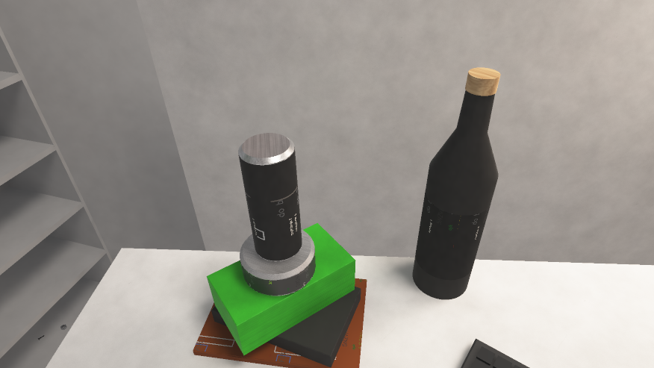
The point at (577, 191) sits eighty-seven centimetres from the camera.
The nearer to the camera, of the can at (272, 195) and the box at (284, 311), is the can.
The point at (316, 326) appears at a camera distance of forty-eight centimetres.
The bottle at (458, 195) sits forty-five centimetres from the camera.
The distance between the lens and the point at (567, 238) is ninety-five centimetres.
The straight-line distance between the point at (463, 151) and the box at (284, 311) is twenty-six centimetres.
